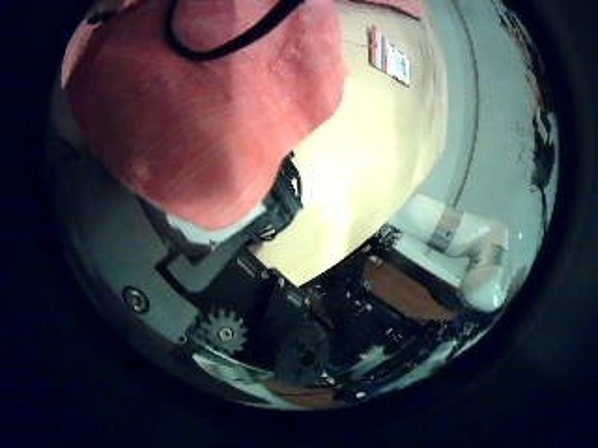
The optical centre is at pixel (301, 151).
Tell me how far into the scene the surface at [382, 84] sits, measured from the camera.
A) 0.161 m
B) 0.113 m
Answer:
B
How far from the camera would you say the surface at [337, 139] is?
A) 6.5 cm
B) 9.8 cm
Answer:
B
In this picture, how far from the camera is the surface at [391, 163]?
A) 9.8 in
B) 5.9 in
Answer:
B
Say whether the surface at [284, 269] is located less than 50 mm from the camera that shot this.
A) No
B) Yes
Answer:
A
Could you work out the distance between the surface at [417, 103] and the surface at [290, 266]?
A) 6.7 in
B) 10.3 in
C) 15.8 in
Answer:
B
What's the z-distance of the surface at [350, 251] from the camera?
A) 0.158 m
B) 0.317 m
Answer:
A
